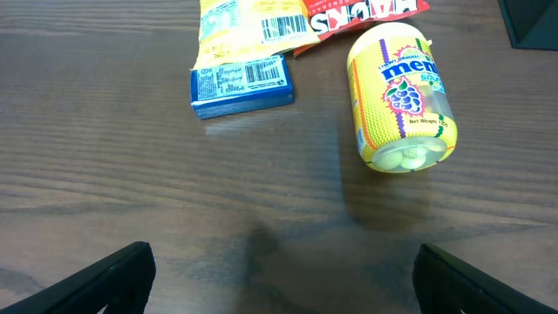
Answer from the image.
Pixel 312,157 nearer to the lens than the tub at 401,96?
A) No
B) Yes
A
Pixel 133,296 nearer to the lens than pixel 498,58?
A) Yes
B) No
A
Pixel 450,85 nearer to the lens than pixel 13,268?
A) Yes
B) No
B
How far is pixel 450,85 from the tub at 401,96?
A) 50 millimeters
B) 23 millimeters
C) 11 millimeters
D) 105 millimeters
D
How far is pixel 153,138 from where the picture was taken?
A) 360 millimeters
B) 225 millimeters
C) 140 millimeters
B
Distance from pixel 312,157 to pixel 498,58?
A) 44 millimeters
B) 115 millimeters
C) 186 millimeters
D) 71 millimeters
C
